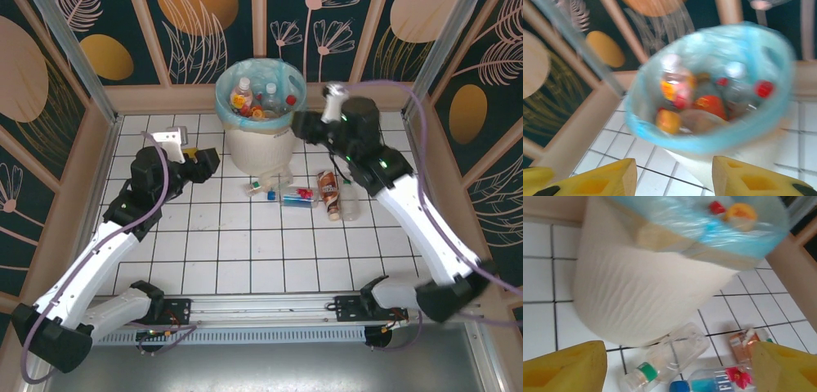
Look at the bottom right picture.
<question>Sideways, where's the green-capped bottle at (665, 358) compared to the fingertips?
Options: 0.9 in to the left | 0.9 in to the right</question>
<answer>0.9 in to the left</answer>
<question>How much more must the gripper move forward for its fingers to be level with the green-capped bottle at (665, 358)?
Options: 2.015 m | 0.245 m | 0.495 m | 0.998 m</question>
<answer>0.245 m</answer>
